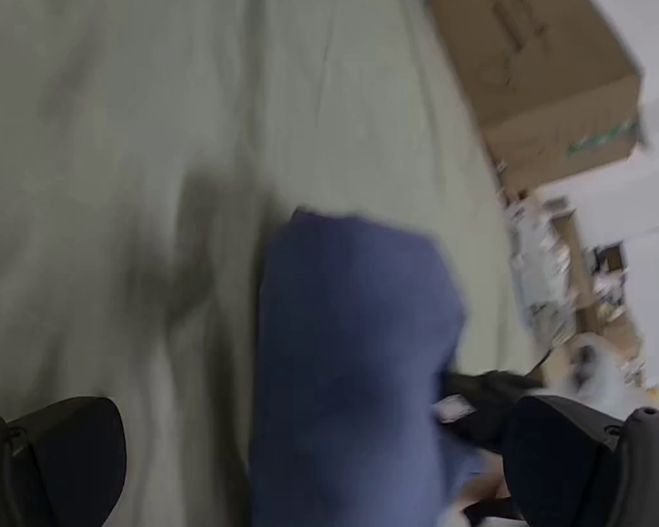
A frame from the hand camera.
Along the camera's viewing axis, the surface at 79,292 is 0.10m out.
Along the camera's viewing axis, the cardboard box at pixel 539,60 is 0.78m out.
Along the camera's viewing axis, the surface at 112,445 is 0.08m out.
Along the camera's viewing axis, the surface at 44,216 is 0.09m out.
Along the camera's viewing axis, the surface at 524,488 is 0.08m out.
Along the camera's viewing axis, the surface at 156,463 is 0.10m out.
